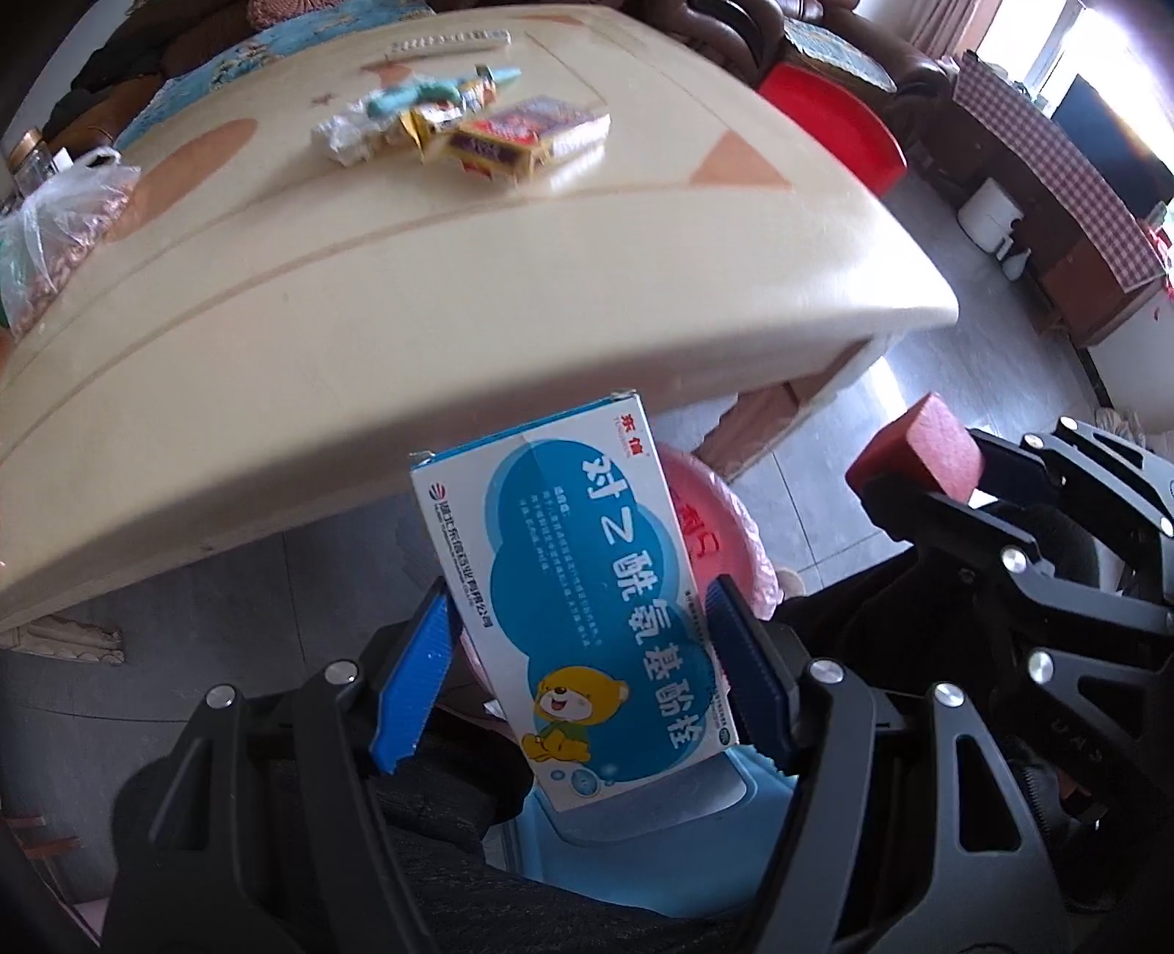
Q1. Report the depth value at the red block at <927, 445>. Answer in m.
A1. 0.094 meters.

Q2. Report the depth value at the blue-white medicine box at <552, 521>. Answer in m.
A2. 0.107 meters.

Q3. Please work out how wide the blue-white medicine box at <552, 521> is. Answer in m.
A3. 0.058 meters.

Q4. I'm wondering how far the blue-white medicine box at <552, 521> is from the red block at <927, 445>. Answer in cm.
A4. 10.1 centimeters.

